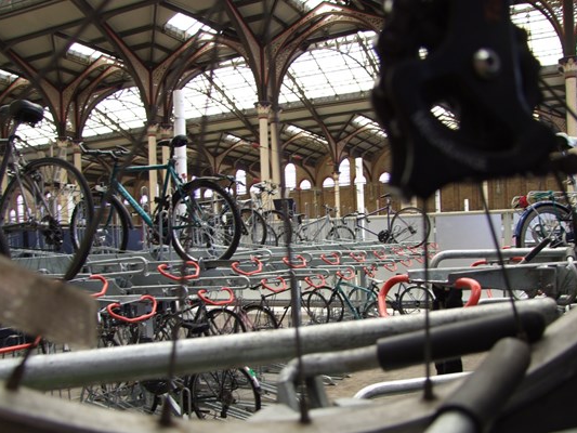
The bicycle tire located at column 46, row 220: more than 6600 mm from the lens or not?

No

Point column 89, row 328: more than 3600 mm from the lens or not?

No

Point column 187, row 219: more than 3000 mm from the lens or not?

Yes

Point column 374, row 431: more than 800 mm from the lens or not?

Yes

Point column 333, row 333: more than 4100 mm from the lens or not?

No

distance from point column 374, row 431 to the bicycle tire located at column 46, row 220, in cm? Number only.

368.4

